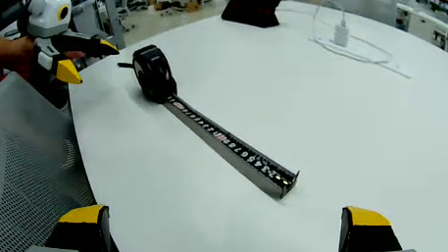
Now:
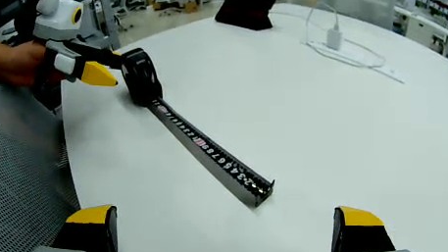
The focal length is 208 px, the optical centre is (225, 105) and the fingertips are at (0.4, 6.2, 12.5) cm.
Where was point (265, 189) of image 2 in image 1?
[289, 180]
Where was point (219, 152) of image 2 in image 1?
[241, 146]
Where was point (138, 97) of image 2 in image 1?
[152, 94]
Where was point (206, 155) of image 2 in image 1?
[228, 149]
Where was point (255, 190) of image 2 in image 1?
[280, 182]
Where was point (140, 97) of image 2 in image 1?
[154, 94]
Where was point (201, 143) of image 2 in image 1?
[222, 138]
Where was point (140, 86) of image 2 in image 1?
[154, 83]
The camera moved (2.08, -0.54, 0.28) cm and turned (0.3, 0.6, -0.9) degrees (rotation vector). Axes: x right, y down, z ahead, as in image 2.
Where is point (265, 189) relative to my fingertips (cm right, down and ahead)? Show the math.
Match in image 1: (289, 180)
Lens distortion: too large to triangulate
Depth ≈ 18.1 cm
Right of the camera ≈ 3.7 cm
Down from the camera ≈ 7.8 cm
From the fingertips = (right, down, depth) − fingertips = (3.7, 7.8, 18.1) − (0.4, 6.2, 12.5) = (3.3, 1.6, 5.6) cm
Between the fingers? no
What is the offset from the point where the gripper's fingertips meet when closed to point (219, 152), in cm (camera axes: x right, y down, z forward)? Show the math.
Match in image 1: (241, 146)
Lens distortion: small
Without the rotation = (241, 146) rotated by (-0.3, -0.6, 0.9) degrees = (238, 147)
Shift in x = 238 − 219 = 19 px
Pixels from centre = 238 − 225 = 13 px
Depth = (focal length × move right − pixels from centre × move ahead) ÷ shift = (208 × 2.08 − 13 × 0.28) ÷ 19 = (432.64 − 3.64) ÷ 19 = 429 ÷ 19 = 22.6 cm
Right of the camera = (x − centre x) × depth ÷ focal length = (219 − 225) × 22.6 ÷ 208 = -0.7 cm
Down from the camera = (y − centre y) × depth ÷ focal length = (152 − 105) × 22.6 ÷ 208 = 5.1 cm
From the fingertips = (right, down, depth) − fingertips = (-0.7, 5.1, 22.6) − (0.4, 6.2, 12.5) = (-1.1, -1.1, 10.1) cm
Between the fingers? no
